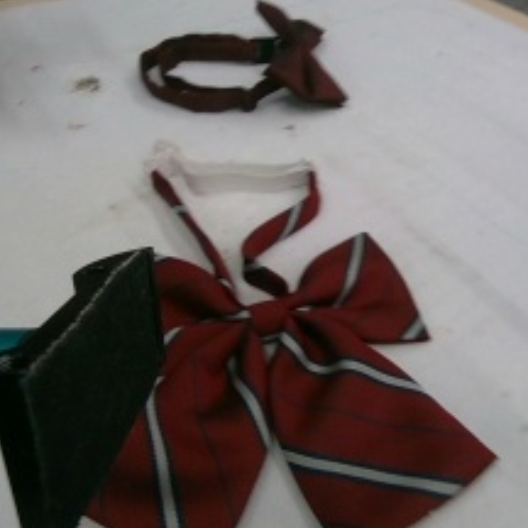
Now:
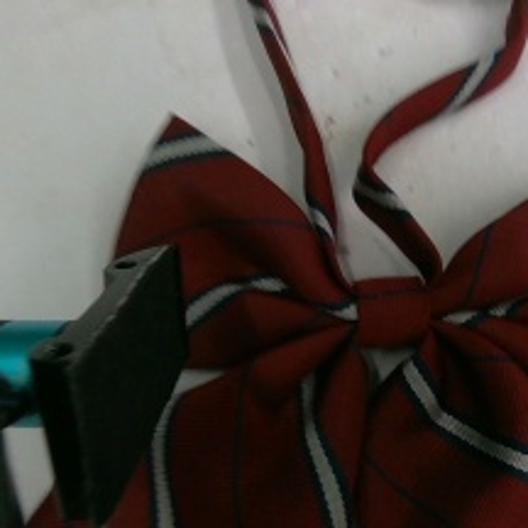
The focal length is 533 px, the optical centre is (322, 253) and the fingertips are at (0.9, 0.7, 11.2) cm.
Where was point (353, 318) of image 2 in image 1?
[247, 317]
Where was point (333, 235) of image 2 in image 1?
[232, 289]
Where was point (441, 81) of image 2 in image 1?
[277, 217]
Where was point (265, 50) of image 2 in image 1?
[183, 222]
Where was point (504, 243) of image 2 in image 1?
[318, 271]
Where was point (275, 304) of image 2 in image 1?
[206, 326]
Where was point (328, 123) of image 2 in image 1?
[225, 252]
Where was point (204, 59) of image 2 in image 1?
[151, 238]
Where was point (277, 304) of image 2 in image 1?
[207, 326]
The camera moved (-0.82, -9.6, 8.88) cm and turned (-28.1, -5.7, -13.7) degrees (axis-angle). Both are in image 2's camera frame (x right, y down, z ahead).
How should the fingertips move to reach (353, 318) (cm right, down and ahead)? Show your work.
Same point in image 1: (247, 317)
Lens distortion: small
Without the rotation = (247, 317) rotated by (28.1, 5.7, 13.7) degrees = (317, 34)
Parallax in y = 34 - 318 = -284 px
Pixels from centre = 34 - 253 = -219 px
Depth = (focal length * move down - pixels from centre * move ahead) / parallax = (533 * (-9.6) - (-219) * 8.88) / (-284) = (-5116.8 - (-1944.72)) / (-284) = -3172.08 / (-284) = 11.2 cm
Right of the camera = (x - centre x) * depth / focal length = (353 - 322) * 11.2 / 533 = 0.7 cm
Down from the camera = (y - centre y) * depth / focal length = (318 - 253) * 11.2 / 533 = 1.4 cm
From the fingertips = (right, down, depth) - fingertips = (0.7, 1.4, 11.2) - (0.9, 0.7, 11.2) = (-0.2, 0.7, 0.0) cm
Between the fingers? yes
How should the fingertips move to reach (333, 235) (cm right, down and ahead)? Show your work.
Same point in image 1: (232, 289)
Lens distortion: small
Without the rotation = (232, 289) rotated by (28.1, 5.7, 13.7) degrees = (307, -2)
Parallax in y = -2 - 235 = -237 px
Pixels from centre = -2 - 253 = -255 px
Depth = (focal length * move down - pixels from centre * move ahead) / parallax = (533 * (-9.6) - (-255) * 8.88) / (-237) = (-5116.8 - (-2264.4)) / (-237) = -2852.4 / (-237) = 12.0 cm
Right of the camera = (x - centre x) * depth / focal length = (333 - 322) * 12.0 / 533 = 0.2 cm
Down from the camera = (y - centre y) * depth / focal length = (235 - 253) * 12.0 / 533 = -0.4 cm
From the fingertips = (right, down, depth) - fingertips = (0.2, -0.4, 12.0) - (0.9, 0.7, 11.2) = (-0.7, -1.1, 0.8) cm
Between the fingers? maybe
